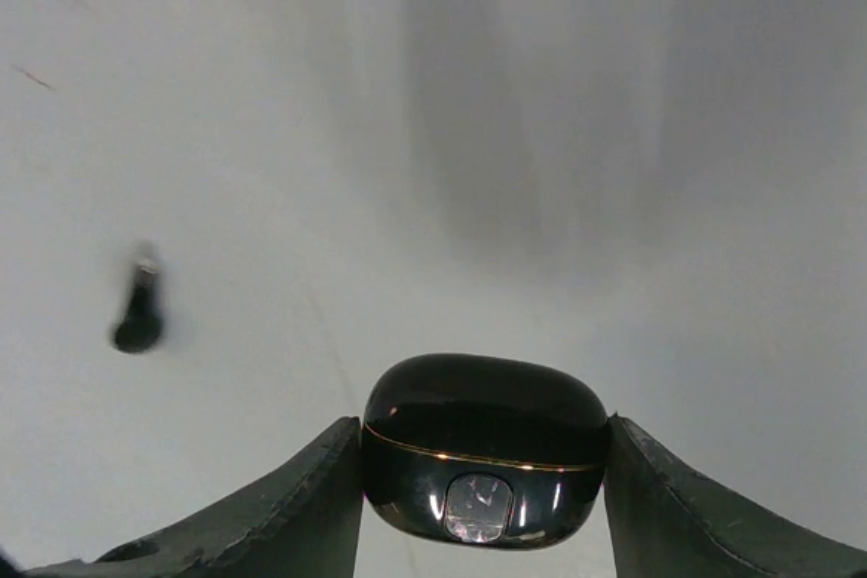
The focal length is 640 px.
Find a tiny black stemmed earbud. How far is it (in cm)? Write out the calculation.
Position in the image: (140, 327)
Opposite edges: (130, 353), (159, 265)
Size in the image = √((159 − 130)² + (353 − 265)²) = 93 px
Real size ≈ 3.0 cm
Depth = focal length × real size ÷ size in the image = 640 × 3.0 ÷ 93 = 20.6 cm
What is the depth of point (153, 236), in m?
0.203
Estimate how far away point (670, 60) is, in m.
0.146
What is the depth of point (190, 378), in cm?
22.2
